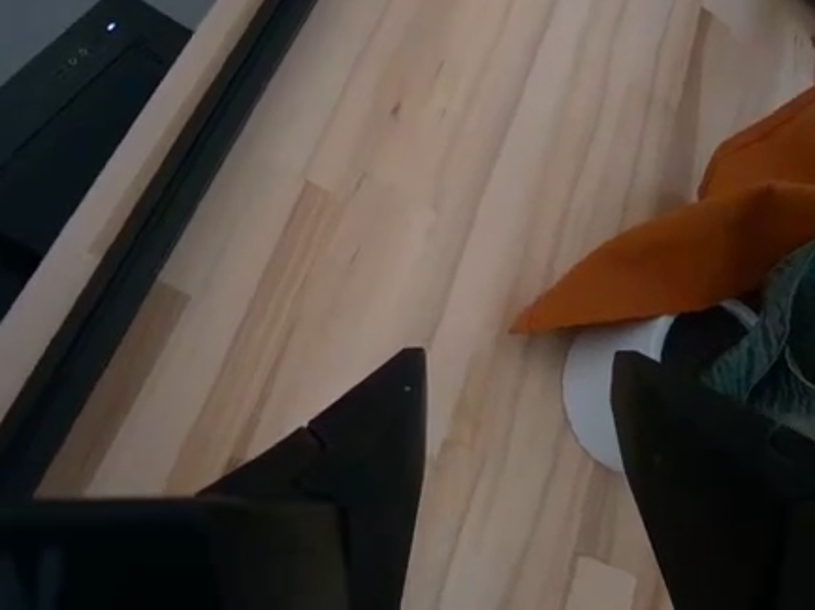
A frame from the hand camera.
Suppose the image is cut down the middle and the two halves trade places. Would the part of the orange cloth at <691, 258> then sit in the right-hand half?
no
Measuring sideways from the orange cloth at <691, 258>, which edge of the frame, right or left, could a ruler reach only in the longest distance?
left
